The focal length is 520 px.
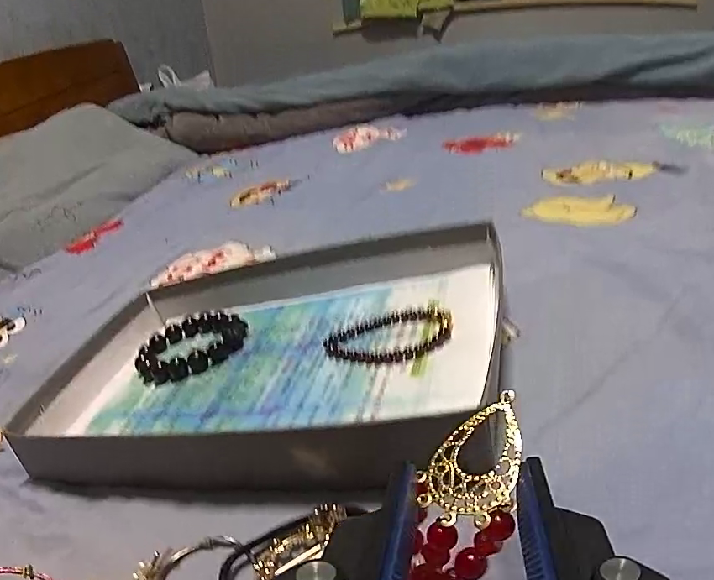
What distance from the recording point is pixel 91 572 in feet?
0.61

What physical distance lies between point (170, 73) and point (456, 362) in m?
2.22

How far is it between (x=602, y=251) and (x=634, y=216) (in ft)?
0.26

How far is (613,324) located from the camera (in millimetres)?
245

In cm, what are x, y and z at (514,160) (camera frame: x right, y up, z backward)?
(19.5, 16.9, -62.7)

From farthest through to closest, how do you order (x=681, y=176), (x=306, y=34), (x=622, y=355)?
(x=306, y=34)
(x=681, y=176)
(x=622, y=355)

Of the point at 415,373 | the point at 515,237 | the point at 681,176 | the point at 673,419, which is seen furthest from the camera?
the point at 681,176

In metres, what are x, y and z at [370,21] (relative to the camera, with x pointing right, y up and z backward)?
(0.006, 1.234, -2.156)

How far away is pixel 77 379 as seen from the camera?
1.106 feet

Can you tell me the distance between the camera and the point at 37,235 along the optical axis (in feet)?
2.60

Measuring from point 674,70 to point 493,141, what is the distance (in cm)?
55.3

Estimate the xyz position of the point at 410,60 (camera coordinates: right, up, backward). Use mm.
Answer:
(106, 558, -1161)

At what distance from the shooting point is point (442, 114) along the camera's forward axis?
1.12m

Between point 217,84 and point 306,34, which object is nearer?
point 306,34

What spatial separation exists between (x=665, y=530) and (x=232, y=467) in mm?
168

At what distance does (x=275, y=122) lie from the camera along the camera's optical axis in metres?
1.23

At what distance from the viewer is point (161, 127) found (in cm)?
135.4

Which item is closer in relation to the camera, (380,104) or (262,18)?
(380,104)

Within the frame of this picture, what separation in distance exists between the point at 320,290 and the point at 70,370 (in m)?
0.20

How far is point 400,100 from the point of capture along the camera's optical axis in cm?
115.6

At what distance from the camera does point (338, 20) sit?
2192mm

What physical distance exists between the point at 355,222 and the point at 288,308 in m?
0.19

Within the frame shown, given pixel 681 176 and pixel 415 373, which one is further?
pixel 681 176
